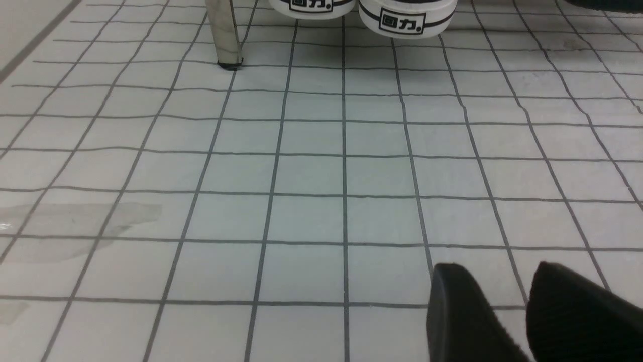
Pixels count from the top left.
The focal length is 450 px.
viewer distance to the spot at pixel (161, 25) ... 47 centimetres.
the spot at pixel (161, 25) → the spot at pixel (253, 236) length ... 30 centimetres.
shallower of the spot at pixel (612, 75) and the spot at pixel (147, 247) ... The spot at pixel (147, 247).
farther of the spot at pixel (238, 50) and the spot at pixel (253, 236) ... The spot at pixel (238, 50).
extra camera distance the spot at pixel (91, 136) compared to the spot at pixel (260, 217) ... 5 centimetres.
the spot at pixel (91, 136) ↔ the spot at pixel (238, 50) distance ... 14 centimetres.
